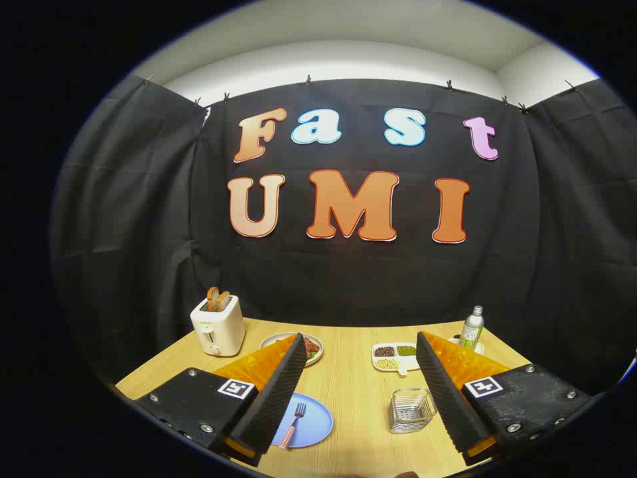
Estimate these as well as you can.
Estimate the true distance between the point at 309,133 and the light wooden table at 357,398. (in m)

1.080 m

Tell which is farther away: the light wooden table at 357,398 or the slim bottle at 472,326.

The slim bottle

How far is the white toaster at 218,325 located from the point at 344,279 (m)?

0.534 m

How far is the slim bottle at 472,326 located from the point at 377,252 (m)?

0.486 m

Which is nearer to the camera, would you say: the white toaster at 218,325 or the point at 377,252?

The white toaster at 218,325

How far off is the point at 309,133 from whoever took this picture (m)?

0.856 m

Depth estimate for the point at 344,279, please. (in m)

0.871 m

